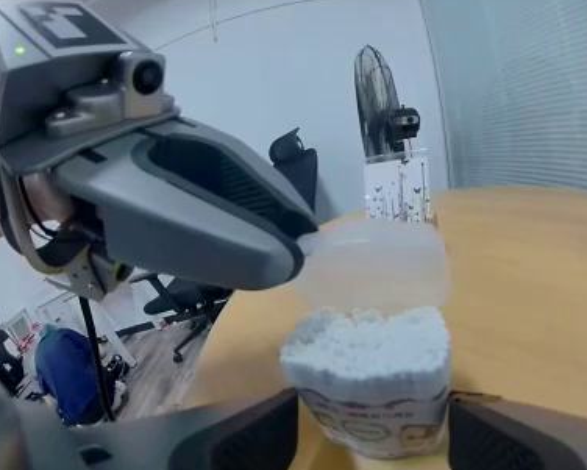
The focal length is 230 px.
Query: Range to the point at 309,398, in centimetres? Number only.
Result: 10.0
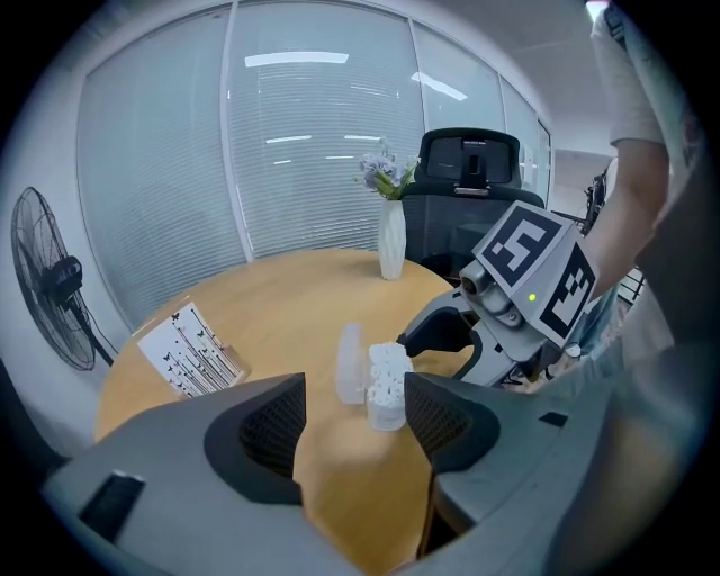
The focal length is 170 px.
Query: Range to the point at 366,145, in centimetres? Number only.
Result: 74.4
